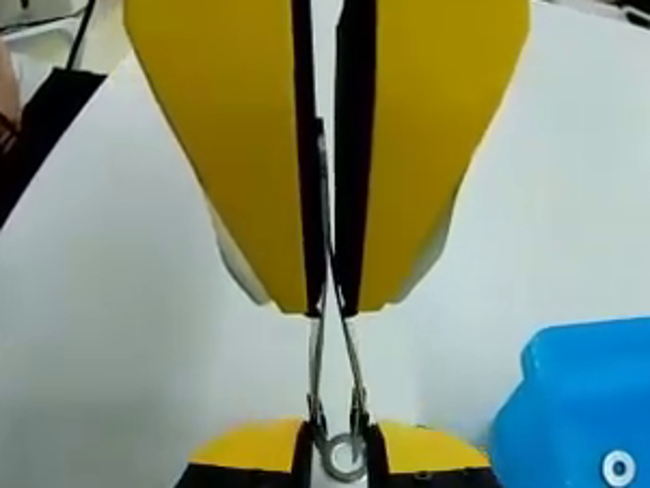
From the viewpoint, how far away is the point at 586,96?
1.210 ft

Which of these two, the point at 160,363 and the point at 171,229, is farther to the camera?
the point at 171,229

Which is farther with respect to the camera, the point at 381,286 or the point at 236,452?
the point at 236,452

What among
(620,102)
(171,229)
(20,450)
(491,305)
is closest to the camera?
(20,450)

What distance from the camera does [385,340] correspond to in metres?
0.189

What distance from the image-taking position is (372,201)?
0.060 metres

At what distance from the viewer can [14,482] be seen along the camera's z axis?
130mm

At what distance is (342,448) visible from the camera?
0.155 m

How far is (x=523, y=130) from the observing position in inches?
12.33

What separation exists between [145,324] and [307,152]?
158mm

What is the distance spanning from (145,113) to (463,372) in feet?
0.900

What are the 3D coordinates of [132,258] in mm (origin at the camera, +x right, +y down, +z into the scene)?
(-96, 8, 214)

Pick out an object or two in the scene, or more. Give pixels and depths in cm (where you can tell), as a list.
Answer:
- tabletop (623,188): 27.1 cm
- tweezers (335,335)

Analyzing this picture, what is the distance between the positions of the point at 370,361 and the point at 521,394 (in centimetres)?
6.7

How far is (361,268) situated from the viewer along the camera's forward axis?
6.5cm

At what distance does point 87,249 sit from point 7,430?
0.104 m

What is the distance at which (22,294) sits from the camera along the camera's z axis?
19.2 centimetres

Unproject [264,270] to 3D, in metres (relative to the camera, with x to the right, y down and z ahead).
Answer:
(-0.008, 0.004, 0.063)
